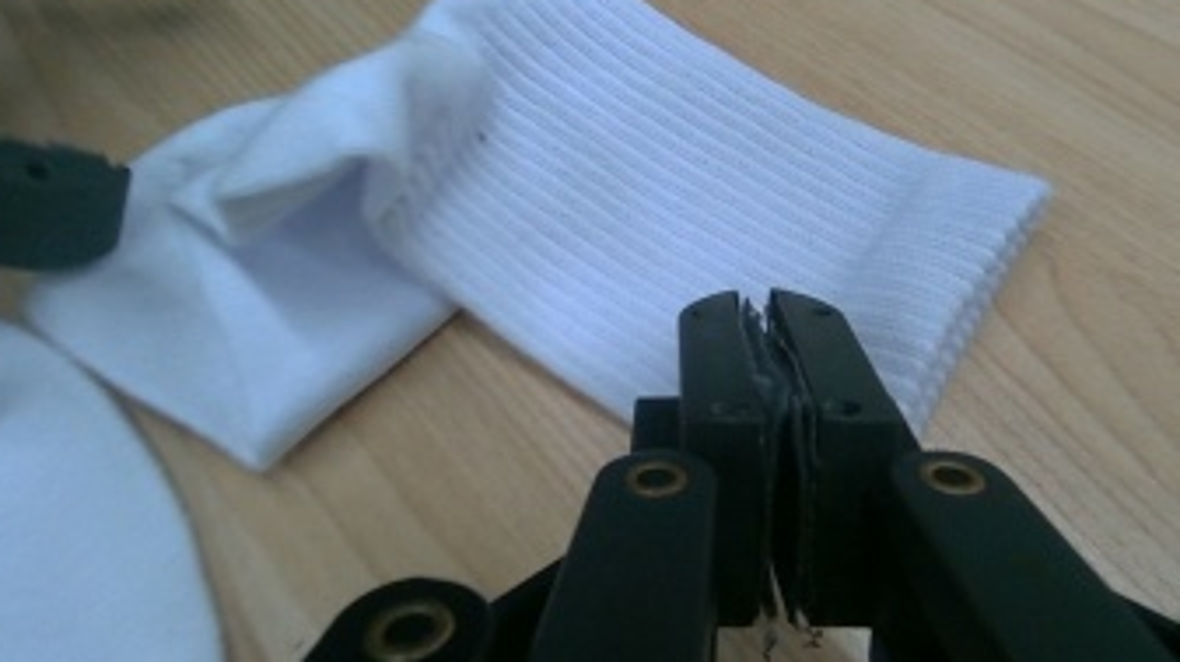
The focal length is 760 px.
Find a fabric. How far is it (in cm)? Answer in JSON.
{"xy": [547, 169], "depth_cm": 14.2}
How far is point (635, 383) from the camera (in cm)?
12.2
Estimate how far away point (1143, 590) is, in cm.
10.7
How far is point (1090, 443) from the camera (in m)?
0.12
